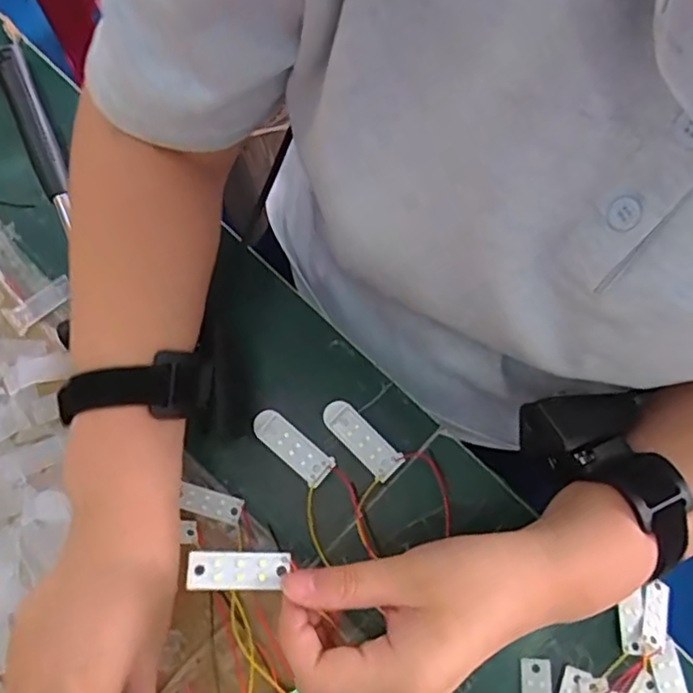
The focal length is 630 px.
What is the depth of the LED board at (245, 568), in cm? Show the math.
Opposite edges: (186, 569), (290, 572)
Real size ≈ 4.8 cm
Size in the image = sqrt((290 - 186)^2 + (572 - 569)^2) = 104 px
Depth = focal length * real size / size in the image = 630 * 4.8 / 104 = 29.1 cm
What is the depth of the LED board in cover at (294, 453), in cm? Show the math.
Opposite edges: (255, 417), (326, 477)
Real size ≈ 5.9 cm
Size in the image = sqrt((326 - 255)^2 + (477 - 417)^2) = 93 px
Depth = focal length * real size / size in the image = 630 * 5.9 / 93 = 40.0 cm
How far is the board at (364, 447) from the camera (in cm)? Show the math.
Opposite edges: (327, 405), (395, 472)
Real size ≈ 6.1 cm
Size in the image = sqrt((395 - 327)^2 + (472 - 405)^2) = 95 px
Depth = focal length * real size / size in the image = 630 * 6.1 / 95 = 40.5 cm
